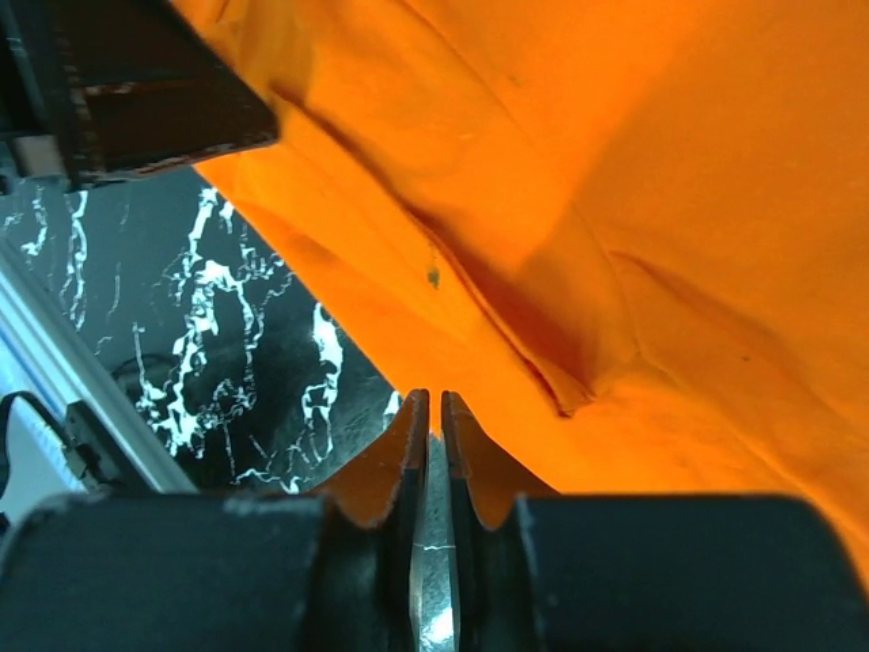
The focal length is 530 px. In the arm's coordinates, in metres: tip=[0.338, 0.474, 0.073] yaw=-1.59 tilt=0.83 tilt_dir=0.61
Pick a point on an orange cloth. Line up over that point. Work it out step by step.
Orange cloth: at (580, 216)
Going straight down, the gripper lands at: (496, 367)
Error right in the image ≈ 0.025 m
Error up in the image ≈ 0.049 m
Image right, in the arm's axes = (cos(yaw), sin(yaw)) = (cos(-1.59), sin(-1.59)) = (-0.019, -1.000)
Image up, in the arm's axes = (-sin(yaw), cos(yaw)) = (1.000, -0.019)
Move = error right × image right + error up × image up = 0.025 × (-0.019, -1.000) + 0.049 × (1.000, -0.019) = (0.049, -0.026) m
Target = tip + move = (0.338, 0.474) + (0.049, -0.026) = (0.387, 0.448) m
Length of the move = √(0.049² + (-0.026)²) = 0.055 m
Already lined up (within 0.02 m)? 0.055 ≥ 0.02, so no
